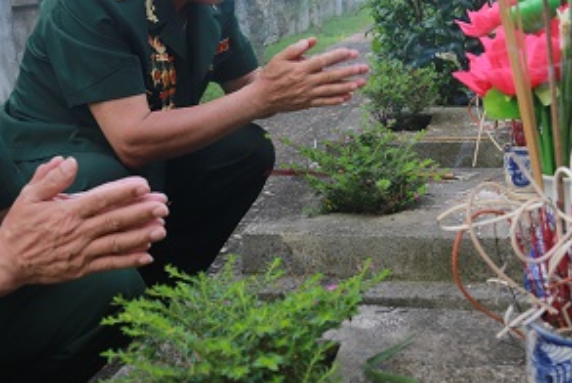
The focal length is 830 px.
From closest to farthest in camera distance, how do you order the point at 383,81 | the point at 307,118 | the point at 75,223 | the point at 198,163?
1. the point at 75,223
2. the point at 198,163
3. the point at 383,81
4. the point at 307,118

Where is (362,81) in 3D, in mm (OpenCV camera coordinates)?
(255, -372, 2794)

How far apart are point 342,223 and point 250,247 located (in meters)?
0.35

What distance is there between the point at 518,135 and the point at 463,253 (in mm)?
731

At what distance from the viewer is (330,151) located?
3648mm

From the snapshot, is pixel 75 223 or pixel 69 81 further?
pixel 69 81

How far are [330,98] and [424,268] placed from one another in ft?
2.22

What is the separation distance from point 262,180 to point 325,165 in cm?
43

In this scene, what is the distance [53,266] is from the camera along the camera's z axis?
5.54 feet

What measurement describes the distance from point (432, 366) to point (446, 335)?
18 cm

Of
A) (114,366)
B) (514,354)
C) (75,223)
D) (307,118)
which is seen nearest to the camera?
(75,223)

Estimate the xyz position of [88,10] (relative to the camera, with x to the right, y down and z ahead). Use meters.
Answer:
(-0.71, -0.65, 2.96)

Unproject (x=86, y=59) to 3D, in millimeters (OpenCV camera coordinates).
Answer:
(-708, -468, 2920)

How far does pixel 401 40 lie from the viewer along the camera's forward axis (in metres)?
5.50

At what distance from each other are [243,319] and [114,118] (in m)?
1.36

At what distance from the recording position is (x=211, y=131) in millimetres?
2929

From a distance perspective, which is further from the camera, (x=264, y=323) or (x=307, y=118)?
(x=307, y=118)

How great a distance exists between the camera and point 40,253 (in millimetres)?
1673

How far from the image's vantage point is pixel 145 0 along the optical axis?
312 centimetres

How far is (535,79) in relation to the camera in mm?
1829

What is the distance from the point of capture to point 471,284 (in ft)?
9.45

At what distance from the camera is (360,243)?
116 inches

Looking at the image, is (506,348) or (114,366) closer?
(506,348)
